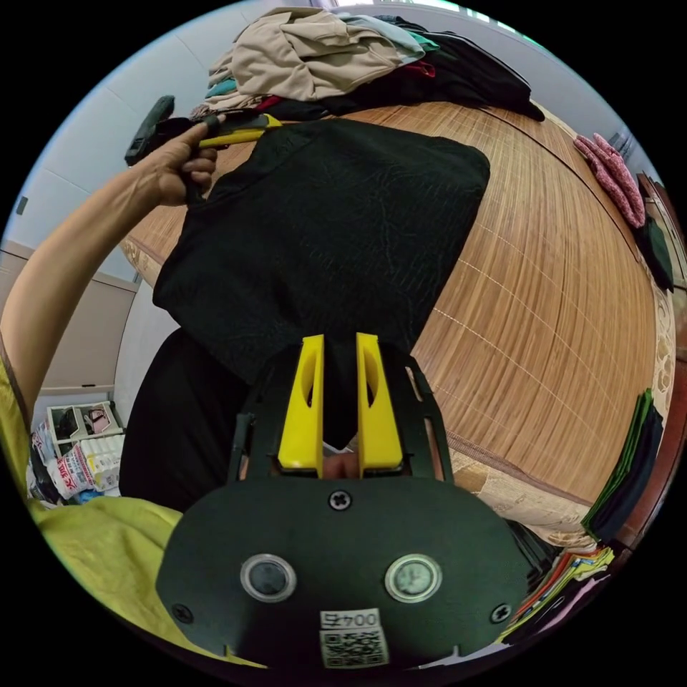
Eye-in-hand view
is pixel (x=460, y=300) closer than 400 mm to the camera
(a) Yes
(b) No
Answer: (a) Yes
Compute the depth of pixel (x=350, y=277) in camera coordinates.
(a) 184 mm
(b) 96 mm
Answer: (a) 184 mm
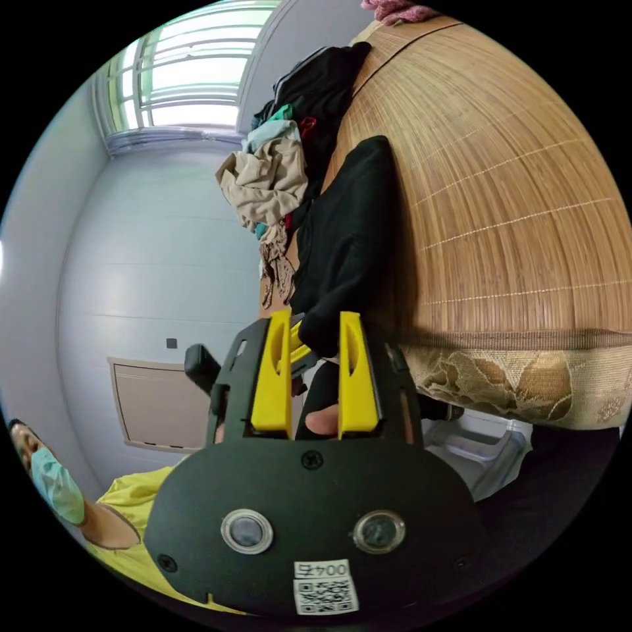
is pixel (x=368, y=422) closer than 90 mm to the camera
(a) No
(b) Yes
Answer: (b) Yes
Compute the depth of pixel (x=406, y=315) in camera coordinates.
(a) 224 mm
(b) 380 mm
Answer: (a) 224 mm
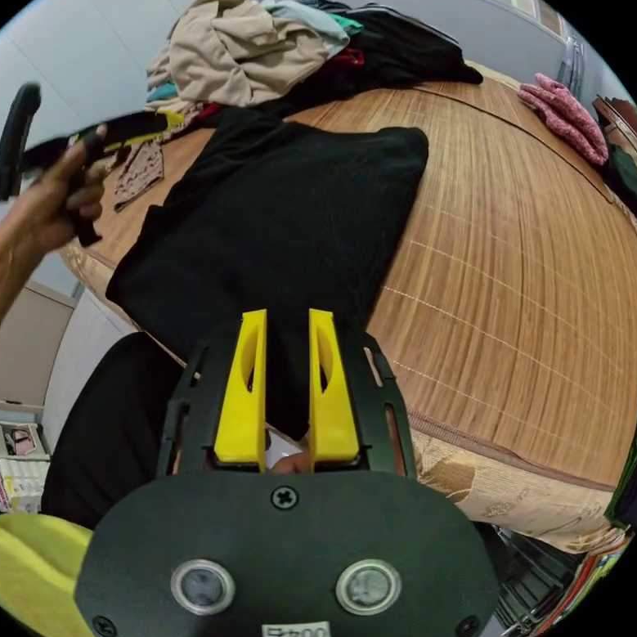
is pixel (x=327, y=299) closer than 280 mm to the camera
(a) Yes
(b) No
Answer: (a) Yes
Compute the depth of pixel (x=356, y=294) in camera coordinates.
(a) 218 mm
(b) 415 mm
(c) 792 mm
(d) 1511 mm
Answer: (a) 218 mm
